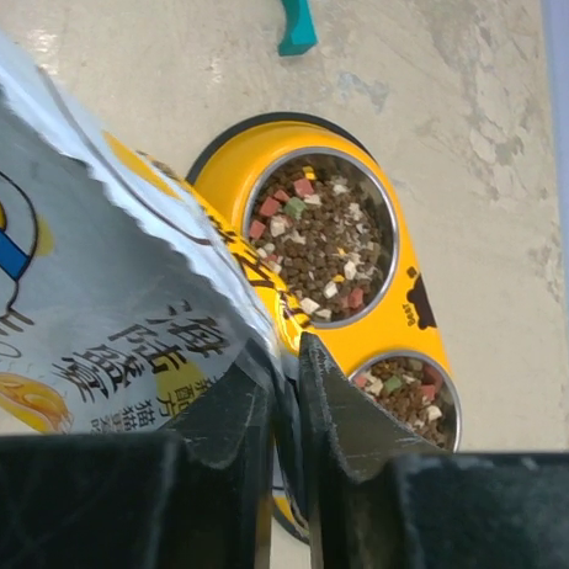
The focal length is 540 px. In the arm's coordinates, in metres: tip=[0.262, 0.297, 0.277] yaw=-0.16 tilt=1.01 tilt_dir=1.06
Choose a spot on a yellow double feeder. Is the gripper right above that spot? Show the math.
Yellow double feeder: at (230, 180)
Going straight down, the gripper lands at: (109, 353)
Gap right in the image ≈ 0.073 m
Gap up in the image ≈ 0.124 m
Image right, in the arm's axes = (cos(yaw), sin(yaw)) = (cos(-0.16), sin(-0.16)) = (0.987, -0.159)
Image up, in the arm's axes = (-sin(yaw), cos(yaw)) = (0.159, 0.987)
Move = gap right · image right + gap up · image up = 0.073 · (0.987, -0.159) + 0.124 · (0.159, 0.987) = (0.092, 0.111) m
New position = tip + move = (0.262, 0.297) + (0.092, 0.111) = (0.354, 0.408) m
Length of the move = √(0.092² + 0.111²) = 0.144 m
Lined up (within 0.02 m)? 0.144 ≥ 0.02, so no
